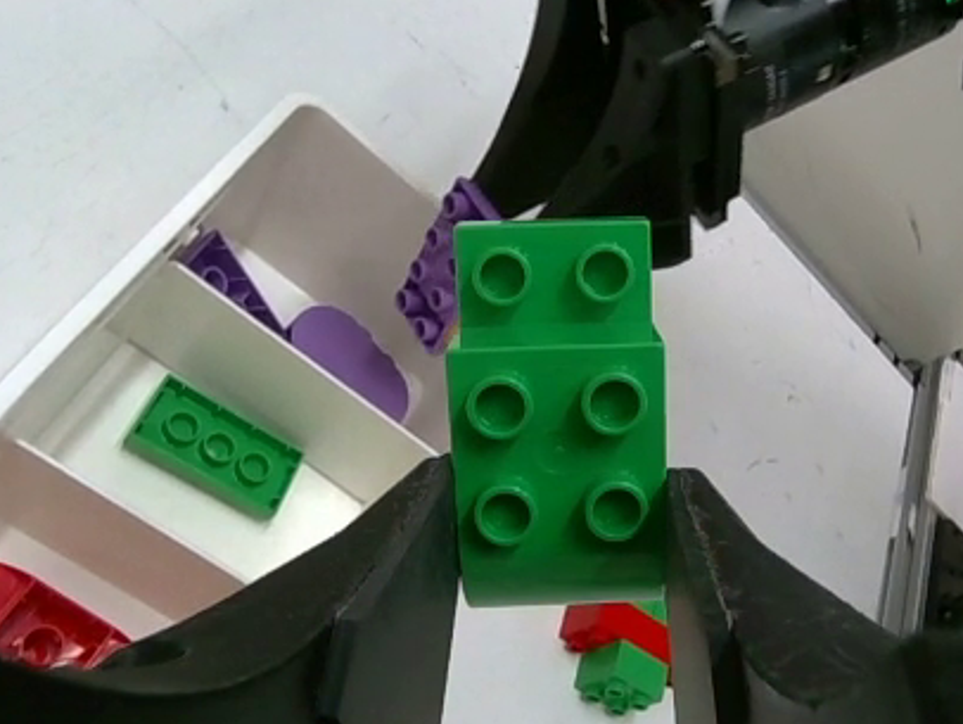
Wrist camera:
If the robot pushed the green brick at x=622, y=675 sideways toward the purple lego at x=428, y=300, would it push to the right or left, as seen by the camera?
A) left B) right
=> A) left
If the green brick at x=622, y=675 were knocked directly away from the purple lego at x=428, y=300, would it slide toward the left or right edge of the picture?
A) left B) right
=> B) right
